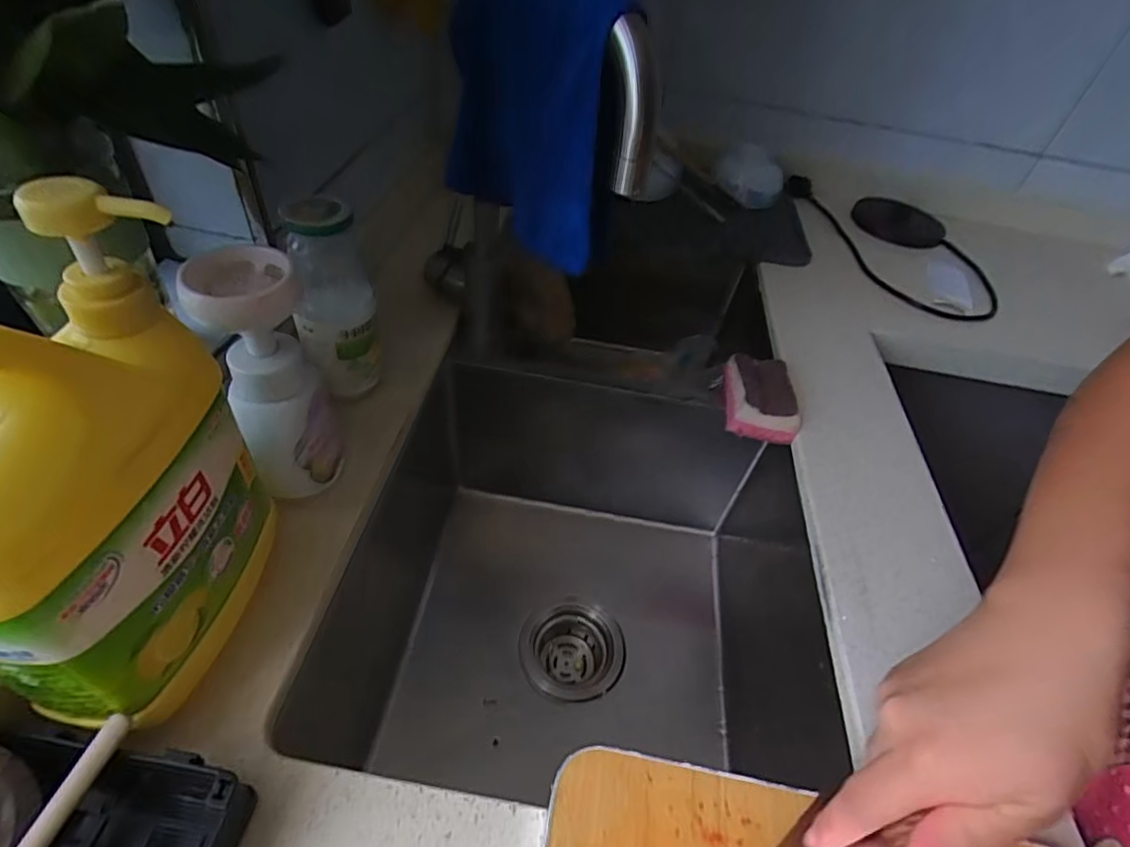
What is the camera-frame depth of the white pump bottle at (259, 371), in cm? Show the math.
Edge pixels: (219, 248), (330, 485)
Actual size across the line of sight ≈ 17.6 cm
Size in the image = √((330 - 219)² + (485 - 248)²) = 262 px
Focal length ≈ 570 px
Depth = focal length × actual size / size in the image = 570 × 17.6 / 262 = 38.3 cm
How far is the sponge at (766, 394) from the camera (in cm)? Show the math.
Edge pixels: (765, 359), (765, 442)
Actual size across the line of sight ≈ 8.3 cm
Size in the image = 442 - 359 = 83 px
Depth = focal length × actual size / size in the image = 570 × 8.3 / 83 = 57.0 cm
